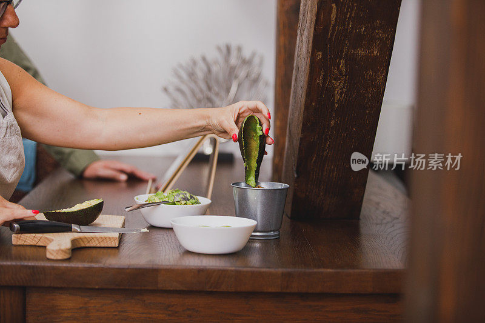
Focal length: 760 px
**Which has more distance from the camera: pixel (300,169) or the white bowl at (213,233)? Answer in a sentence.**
Comparing how far the white bowl at (213,233) and pixel (300,169) are from the camera, the farther is pixel (300,169).

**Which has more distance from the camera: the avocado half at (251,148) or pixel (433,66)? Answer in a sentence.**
Comparing how far pixel (433,66) and the avocado half at (251,148) are from the camera, the farther is the avocado half at (251,148).

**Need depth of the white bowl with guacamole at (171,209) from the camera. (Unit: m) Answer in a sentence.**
From the lens, the white bowl with guacamole at (171,209) is about 1.36 m away.

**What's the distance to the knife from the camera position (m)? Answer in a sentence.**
The camera sees the knife at a depth of 1.25 m.

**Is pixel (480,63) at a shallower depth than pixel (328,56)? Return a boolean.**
True

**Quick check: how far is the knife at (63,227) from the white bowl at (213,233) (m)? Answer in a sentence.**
As the crow flies, the knife at (63,227) to the white bowl at (213,233) is 0.25 m.

